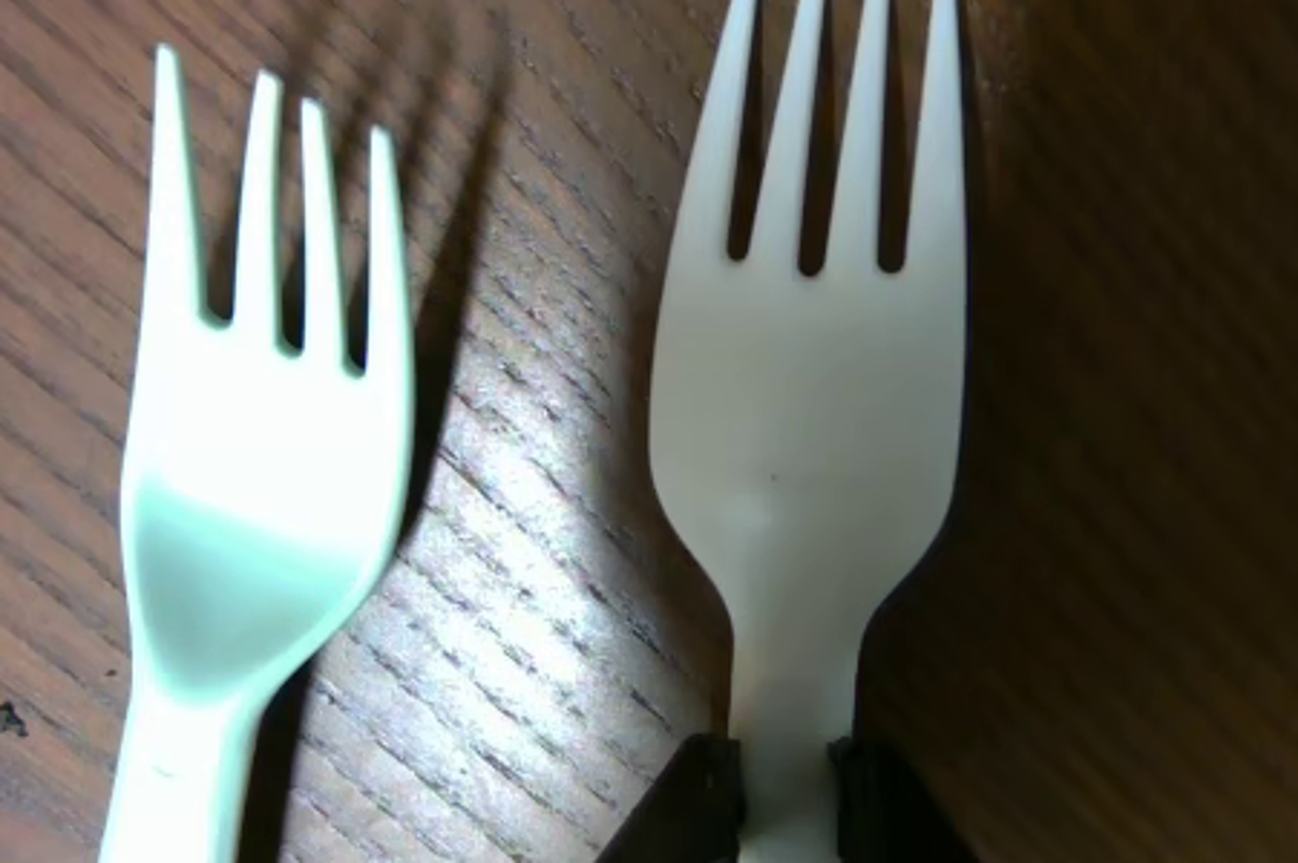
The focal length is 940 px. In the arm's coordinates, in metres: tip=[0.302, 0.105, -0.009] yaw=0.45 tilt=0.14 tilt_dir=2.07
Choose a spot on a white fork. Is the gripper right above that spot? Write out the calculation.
White fork: pixel (807, 392)
Where the gripper would land: (770, 786)
Gap right in the image ≈ 0.003 m
Gap up in the image ≈ 0.042 m
Image right, in the arm's axes = (cos(yaw), sin(yaw)) = (cos(0.45), sin(0.45)) = (0.900, 0.435)
Image up, in the arm's axes = (-sin(yaw), cos(yaw)) = (-0.435, 0.900)
Move = gap right × image right + gap up × image up = 0.003 × (0.900, 0.435) + 0.042 × (-0.435, 0.900) = (-0.016, 0.039) m
Goal = tip + move = (0.302, 0.105) + (-0.016, 0.039) = (0.286, 0.144) m
Distance to move = √((-0.016)² + 0.039²) = 0.042 m
Lined up (within 0.02 m)? 0.042 ≥ 0.02, so no
